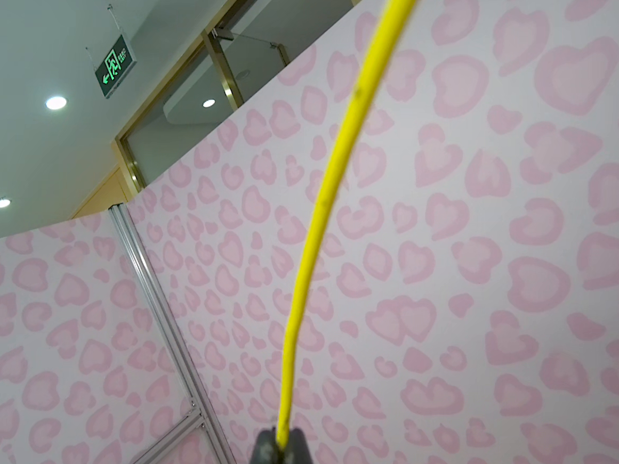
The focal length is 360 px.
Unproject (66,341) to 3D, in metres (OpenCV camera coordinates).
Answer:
(-0.535, 0.226, 0.732)

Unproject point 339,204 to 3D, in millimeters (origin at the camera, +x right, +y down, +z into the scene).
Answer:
(48, -43, 619)

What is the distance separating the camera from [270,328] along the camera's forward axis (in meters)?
0.758

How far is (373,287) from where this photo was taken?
62.0 cm

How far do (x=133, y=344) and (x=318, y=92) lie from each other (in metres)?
0.698

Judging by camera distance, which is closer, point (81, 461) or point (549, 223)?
point (549, 223)

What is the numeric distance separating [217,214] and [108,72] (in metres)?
1.626

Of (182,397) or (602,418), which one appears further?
(182,397)

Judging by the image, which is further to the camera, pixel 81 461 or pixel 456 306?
pixel 81 461

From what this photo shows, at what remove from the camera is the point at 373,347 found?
64.3cm

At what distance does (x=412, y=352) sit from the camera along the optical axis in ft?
1.992

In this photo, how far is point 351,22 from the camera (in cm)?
54.1

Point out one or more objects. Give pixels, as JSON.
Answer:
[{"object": "yellow wire", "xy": [324, 202]}]

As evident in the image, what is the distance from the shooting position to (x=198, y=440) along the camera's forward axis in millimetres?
892

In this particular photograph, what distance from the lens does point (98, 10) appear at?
1.765 metres

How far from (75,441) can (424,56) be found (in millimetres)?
919

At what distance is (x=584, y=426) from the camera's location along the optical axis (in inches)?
19.76

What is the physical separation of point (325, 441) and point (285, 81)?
2.190 ft
